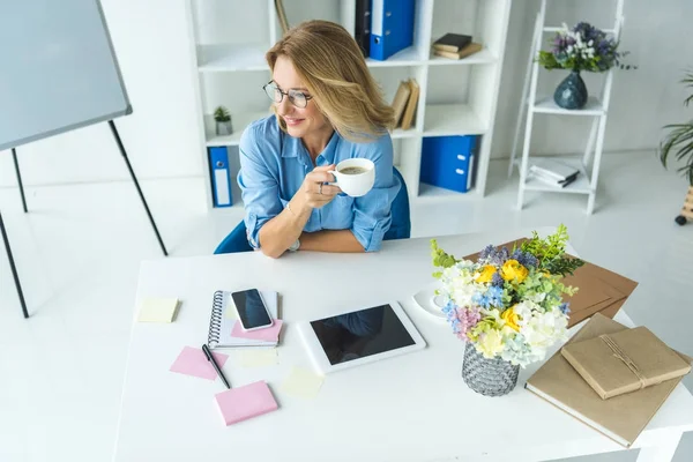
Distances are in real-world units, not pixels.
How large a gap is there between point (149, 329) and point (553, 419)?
0.93 m

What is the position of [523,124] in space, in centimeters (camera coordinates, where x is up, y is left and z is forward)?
(62, -103, 381)

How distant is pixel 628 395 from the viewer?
1.40 metres

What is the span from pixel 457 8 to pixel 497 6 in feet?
0.91

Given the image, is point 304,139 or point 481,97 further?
point 481,97

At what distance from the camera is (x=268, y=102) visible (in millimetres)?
3549

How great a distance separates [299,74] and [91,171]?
2.26 meters

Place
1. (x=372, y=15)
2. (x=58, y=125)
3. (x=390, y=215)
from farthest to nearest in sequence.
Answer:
(x=372, y=15), (x=58, y=125), (x=390, y=215)

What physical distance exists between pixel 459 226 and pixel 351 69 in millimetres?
1707

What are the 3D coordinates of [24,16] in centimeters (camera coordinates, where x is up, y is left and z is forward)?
(77, 116, 237)

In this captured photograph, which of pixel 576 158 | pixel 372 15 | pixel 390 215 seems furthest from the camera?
pixel 576 158

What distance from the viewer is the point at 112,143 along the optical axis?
11.3 feet

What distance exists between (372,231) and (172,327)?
0.60 metres

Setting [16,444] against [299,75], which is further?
[16,444]

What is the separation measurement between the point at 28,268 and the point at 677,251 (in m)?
2.99

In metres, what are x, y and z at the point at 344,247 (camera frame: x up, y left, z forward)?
(-0.05, 0.00, 1.85)

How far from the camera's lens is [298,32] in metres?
1.69

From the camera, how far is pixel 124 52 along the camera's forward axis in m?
3.25

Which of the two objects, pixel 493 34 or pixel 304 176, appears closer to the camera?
pixel 304 176

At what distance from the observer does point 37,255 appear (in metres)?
2.99

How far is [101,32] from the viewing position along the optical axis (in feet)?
8.41

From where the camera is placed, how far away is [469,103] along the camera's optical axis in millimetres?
3658

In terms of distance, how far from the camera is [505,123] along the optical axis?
3779mm
